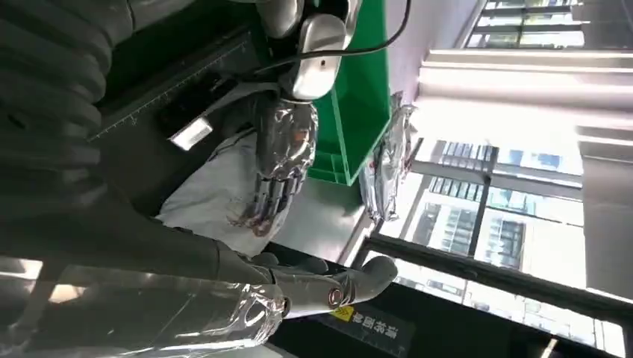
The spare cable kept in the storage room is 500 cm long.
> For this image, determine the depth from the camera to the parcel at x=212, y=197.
41.3 cm
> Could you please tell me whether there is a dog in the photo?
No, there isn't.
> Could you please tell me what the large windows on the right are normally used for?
Windows are normally used to let in daylight and give a view outside.
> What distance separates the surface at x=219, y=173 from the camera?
42.4 cm
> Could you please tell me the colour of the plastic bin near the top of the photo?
The plastic bin is green.
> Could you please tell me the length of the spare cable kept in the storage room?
500 cm
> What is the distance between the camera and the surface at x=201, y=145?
42.4 cm
